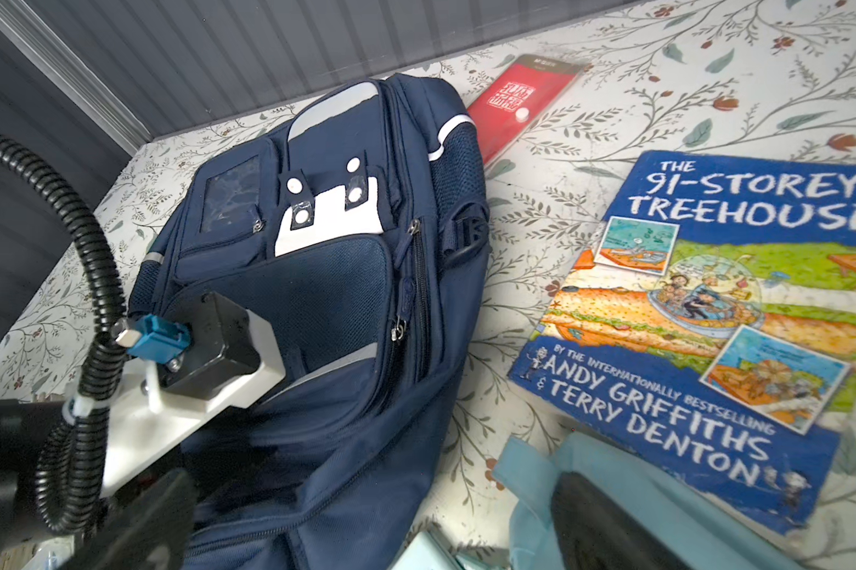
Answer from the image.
Operator: Range to the book seen at column 700, row 343?
(1) 0.070 m
(2) 0.117 m
(3) 0.195 m
(4) 0.326 m
Robot: (3) 0.195 m
Operator: how far forward along the gripper's pointing direction is the bag seen at column 371, row 319 relative to the finger tips
(1) 0.064 m
(2) 0.097 m
(3) 0.149 m
(4) 0.042 m
Robot: (3) 0.149 m
Operator: How far across, left or right, is the bag seen at column 371, row 319 from the jaws?
Robot: Left: 0.001 m.
